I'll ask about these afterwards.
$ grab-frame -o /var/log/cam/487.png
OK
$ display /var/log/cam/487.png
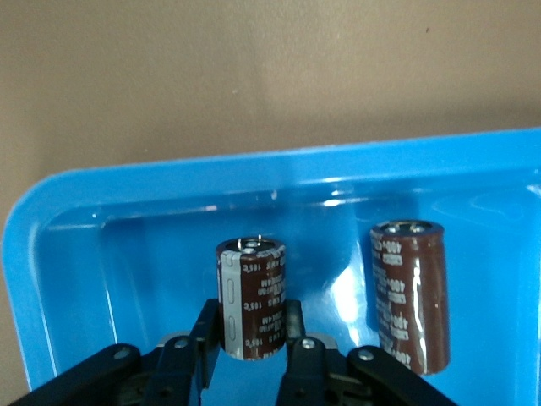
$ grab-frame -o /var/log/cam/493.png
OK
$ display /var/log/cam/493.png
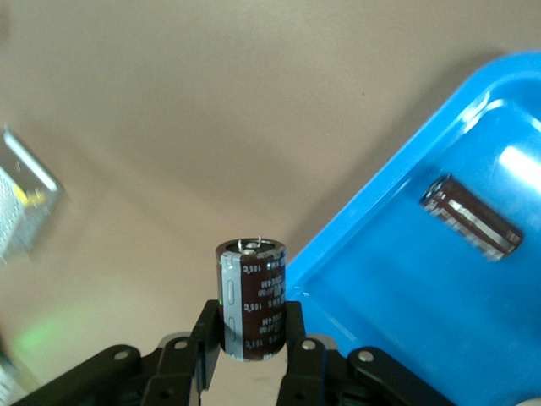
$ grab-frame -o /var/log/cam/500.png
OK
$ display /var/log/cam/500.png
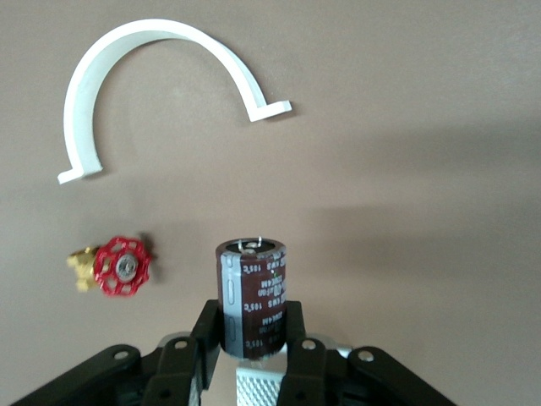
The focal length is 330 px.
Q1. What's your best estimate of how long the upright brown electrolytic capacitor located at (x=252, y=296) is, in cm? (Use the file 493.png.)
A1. 5.0 centimeters

